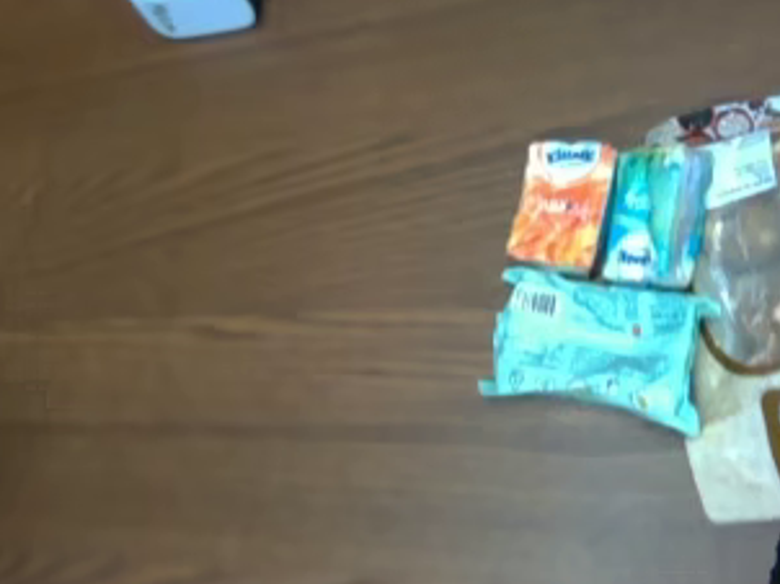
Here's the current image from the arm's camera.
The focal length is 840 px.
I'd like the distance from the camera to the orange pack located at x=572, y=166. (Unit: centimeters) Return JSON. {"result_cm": 49.2}
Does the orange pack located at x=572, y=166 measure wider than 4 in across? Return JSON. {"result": false}
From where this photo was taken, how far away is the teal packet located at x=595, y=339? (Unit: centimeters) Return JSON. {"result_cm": 46.3}
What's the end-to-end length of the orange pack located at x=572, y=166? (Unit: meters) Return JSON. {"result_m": 0.076}
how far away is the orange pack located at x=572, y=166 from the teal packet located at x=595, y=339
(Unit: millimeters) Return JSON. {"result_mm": 103}
